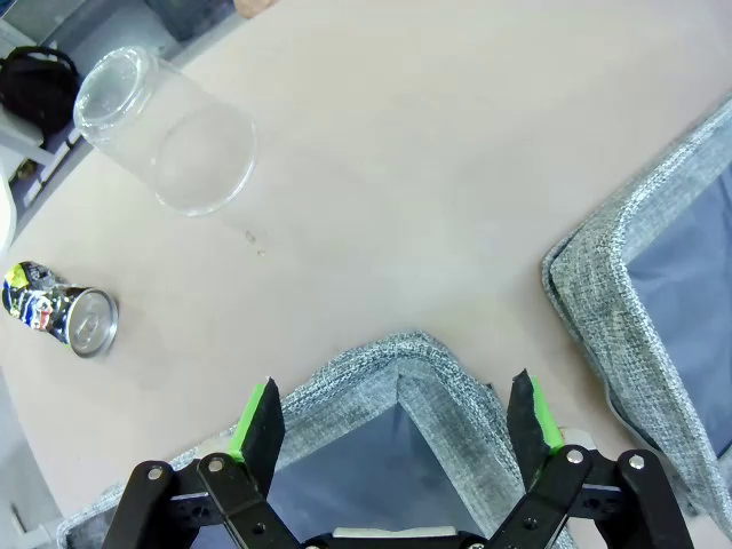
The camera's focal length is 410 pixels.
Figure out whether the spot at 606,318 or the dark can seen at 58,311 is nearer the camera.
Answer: The spot at 606,318, I think.
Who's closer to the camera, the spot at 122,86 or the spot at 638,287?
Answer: The spot at 122,86 is in front.
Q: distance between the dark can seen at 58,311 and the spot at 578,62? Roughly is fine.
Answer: It comes to 409 mm.
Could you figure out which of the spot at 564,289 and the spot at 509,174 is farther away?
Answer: The spot at 509,174 sits farther back.
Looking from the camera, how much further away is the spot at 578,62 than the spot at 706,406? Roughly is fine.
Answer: by 44 mm
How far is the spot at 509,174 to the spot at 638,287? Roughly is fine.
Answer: Around 106 mm.
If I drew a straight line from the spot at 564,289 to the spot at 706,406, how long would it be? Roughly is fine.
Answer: About 141 mm, straight-line.
